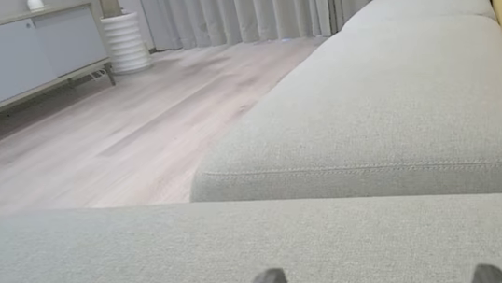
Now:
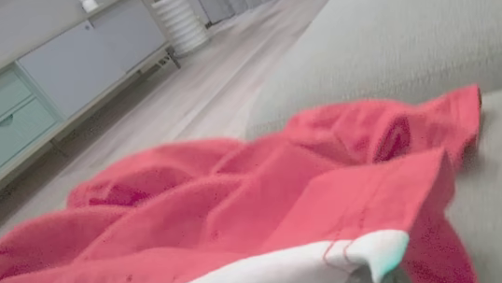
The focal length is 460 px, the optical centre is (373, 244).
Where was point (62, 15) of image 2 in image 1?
[4, 7]
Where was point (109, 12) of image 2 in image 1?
[55, 16]
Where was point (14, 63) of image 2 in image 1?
out of view
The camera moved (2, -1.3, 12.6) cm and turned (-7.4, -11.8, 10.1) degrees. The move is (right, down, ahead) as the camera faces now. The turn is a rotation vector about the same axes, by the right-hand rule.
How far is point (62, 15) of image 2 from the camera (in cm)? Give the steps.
In image 1: (4, 7)
Lens distortion: too large to triangulate
Depth by eye ≈ 261.9 cm
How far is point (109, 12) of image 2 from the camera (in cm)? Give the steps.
In image 1: (55, 16)
Lens distortion: too large to triangulate
Depth by eye ≈ 253.4 cm
